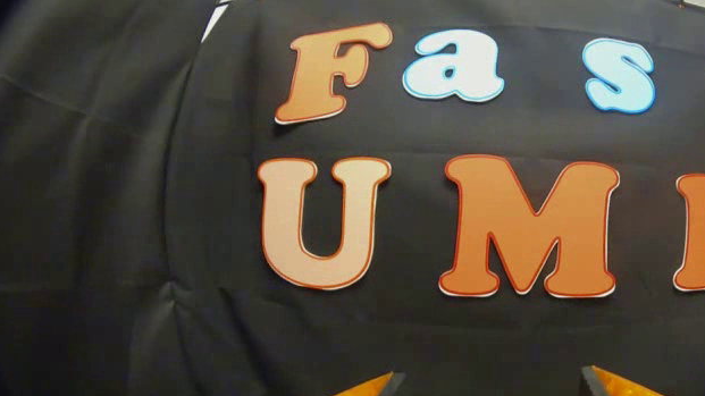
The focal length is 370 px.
- camera to the spot at x=312, y=55 distance pls
Measure in metres. Number only.
= 0.978
- How far away from the viewer does the spot at x=308, y=190 sit? Measure in metres. Number only.
= 0.821
- what's the real distance the spot at x=360, y=124 to the spot at x=676, y=298
Measure in metres. Number only.
= 0.827
- Okay, the spot at x=324, y=320 versus the spot at x=676, y=298: which one's closer to the camera?
= spot at x=676, y=298
- Is the spot at x=279, y=222 at a shallower depth than the spot at x=526, y=107? Yes or no?
= no
- Can you tell how far the spot at x=360, y=124 is from the camera? Measure in metres. Number only.
= 0.825
- How far is the spot at x=526, y=107 located from the spot at x=312, y=55? Measure in metres. Number only.
= 0.620
